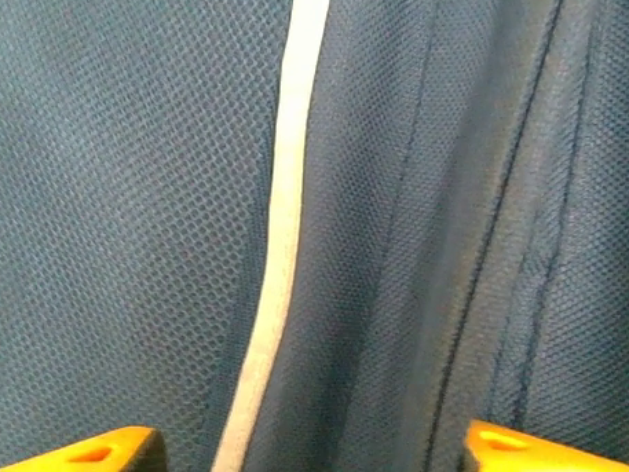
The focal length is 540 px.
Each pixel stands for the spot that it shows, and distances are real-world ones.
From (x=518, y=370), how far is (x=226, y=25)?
8.2 centimetres

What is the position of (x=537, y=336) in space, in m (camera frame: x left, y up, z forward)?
(-0.036, -0.016, 0.087)

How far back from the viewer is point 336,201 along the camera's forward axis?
0.331 ft

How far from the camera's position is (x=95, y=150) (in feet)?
0.370

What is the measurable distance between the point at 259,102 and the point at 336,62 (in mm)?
16

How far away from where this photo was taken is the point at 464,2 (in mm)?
92

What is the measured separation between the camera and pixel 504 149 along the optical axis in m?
0.075

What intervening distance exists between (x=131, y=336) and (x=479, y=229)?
2.87 inches

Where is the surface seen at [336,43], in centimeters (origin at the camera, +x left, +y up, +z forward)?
(-0.4, 3.5, 9.9)

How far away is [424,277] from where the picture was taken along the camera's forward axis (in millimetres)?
88

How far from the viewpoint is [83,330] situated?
112 mm

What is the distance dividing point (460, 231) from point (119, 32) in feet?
0.271

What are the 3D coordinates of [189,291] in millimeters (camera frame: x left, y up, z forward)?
(25, -11, 106)

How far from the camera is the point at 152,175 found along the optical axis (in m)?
0.109

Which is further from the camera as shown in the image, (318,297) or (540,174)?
(318,297)

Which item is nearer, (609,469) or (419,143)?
(609,469)

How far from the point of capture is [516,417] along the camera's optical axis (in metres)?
0.088

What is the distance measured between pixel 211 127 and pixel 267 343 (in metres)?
0.044

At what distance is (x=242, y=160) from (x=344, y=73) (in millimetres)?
25

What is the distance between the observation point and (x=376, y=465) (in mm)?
90
